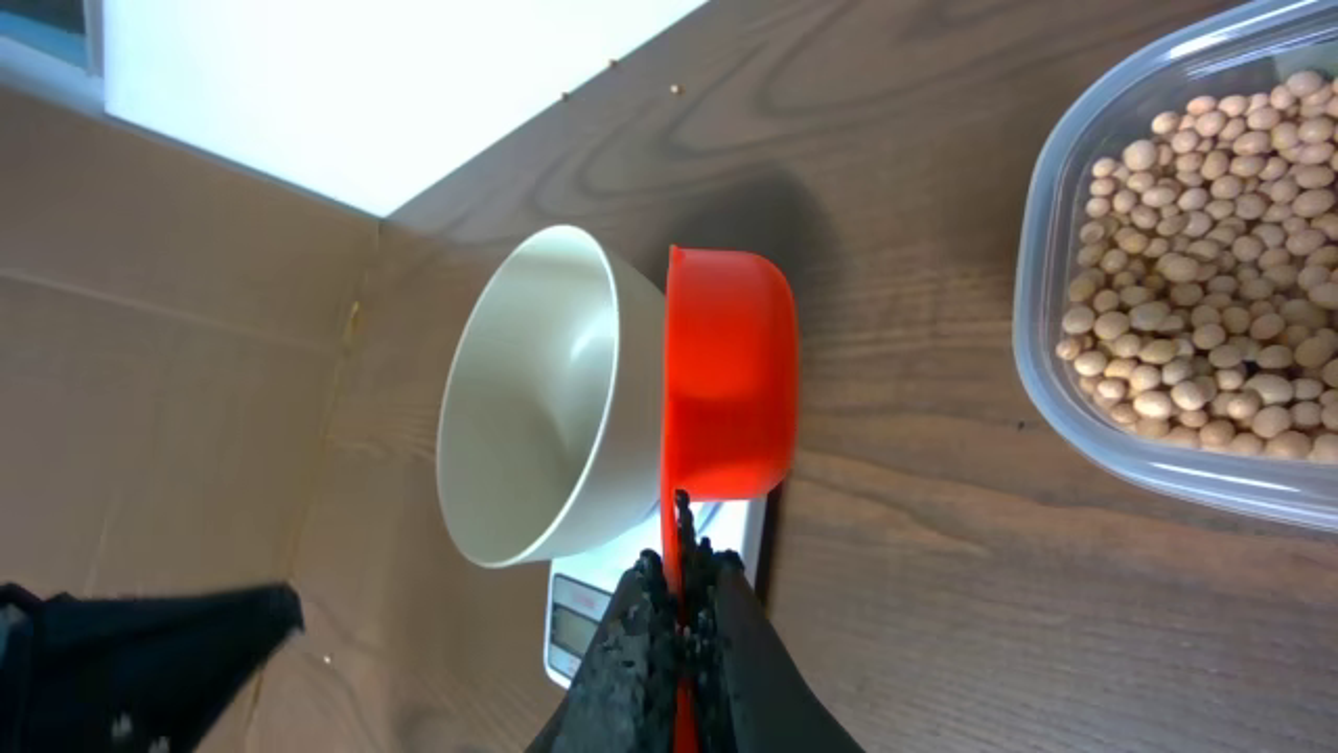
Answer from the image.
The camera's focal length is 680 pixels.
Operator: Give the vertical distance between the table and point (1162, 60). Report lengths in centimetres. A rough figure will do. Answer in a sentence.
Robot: Its height is 7 centimetres.
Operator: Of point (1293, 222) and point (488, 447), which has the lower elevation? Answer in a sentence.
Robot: Point (1293, 222) is lower.
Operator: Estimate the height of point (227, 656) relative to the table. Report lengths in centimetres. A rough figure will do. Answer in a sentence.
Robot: It's 19 centimetres up.
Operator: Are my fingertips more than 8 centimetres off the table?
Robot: Yes.
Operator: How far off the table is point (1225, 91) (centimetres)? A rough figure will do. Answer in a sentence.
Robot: Its height is 6 centimetres.
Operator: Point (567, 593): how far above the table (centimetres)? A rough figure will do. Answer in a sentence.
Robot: Its height is 2 centimetres.
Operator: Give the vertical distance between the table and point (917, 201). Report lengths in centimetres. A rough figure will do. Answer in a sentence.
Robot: It's 0 centimetres up.
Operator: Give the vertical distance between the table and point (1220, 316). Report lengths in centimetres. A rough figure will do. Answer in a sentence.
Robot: Its height is 6 centimetres.
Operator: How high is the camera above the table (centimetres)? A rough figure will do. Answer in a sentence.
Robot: It's 25 centimetres up.
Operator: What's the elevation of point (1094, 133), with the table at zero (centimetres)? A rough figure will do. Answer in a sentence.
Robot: Its height is 7 centimetres.
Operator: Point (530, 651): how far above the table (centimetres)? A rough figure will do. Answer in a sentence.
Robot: It's 0 centimetres up.
